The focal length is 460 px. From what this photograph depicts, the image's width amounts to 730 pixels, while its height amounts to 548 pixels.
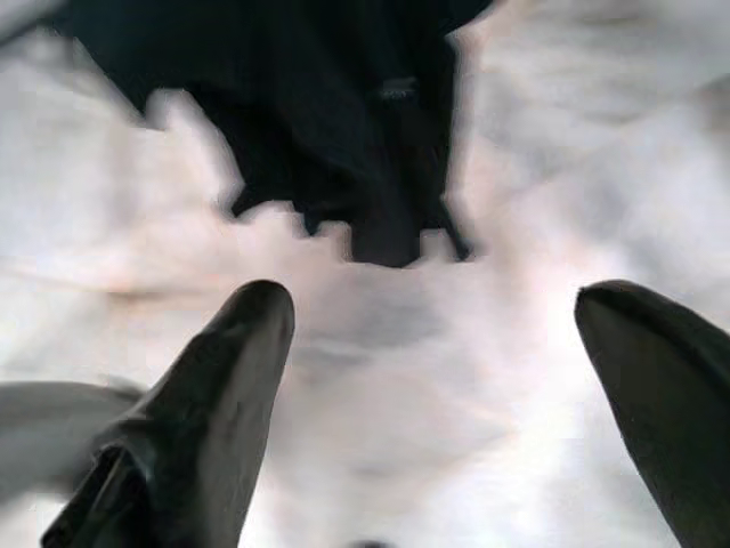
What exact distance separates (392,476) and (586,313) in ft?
2.32

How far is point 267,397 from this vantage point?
0.09 meters

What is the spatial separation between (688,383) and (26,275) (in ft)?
3.57

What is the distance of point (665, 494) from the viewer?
7.4 centimetres

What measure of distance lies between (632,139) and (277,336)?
0.93 meters

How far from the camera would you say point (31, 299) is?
2.851 ft

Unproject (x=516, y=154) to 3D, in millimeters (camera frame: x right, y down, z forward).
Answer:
(278, -211, 846)

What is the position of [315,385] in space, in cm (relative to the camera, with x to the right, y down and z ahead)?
(-8.7, 20.0, 78.4)

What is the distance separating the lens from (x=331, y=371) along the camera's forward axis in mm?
789

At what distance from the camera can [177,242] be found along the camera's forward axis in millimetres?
874

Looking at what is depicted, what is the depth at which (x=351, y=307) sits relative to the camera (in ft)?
2.66

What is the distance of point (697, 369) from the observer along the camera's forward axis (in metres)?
0.07

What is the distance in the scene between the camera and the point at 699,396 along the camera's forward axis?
0.215 ft

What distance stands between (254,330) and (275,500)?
754mm

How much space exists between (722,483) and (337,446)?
2.449 ft

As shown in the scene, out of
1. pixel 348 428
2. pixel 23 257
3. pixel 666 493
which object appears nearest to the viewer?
pixel 666 493

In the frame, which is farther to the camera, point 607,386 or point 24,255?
point 24,255

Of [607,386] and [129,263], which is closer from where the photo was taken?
[607,386]

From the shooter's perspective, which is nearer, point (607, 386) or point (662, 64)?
point (607, 386)

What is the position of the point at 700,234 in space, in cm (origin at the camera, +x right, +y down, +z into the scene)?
(57.2, -5.8, 77.8)

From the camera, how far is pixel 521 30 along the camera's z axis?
925mm

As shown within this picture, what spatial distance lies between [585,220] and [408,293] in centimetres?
33.5

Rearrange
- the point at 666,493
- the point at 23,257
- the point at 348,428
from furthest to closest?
the point at 23,257
the point at 348,428
the point at 666,493
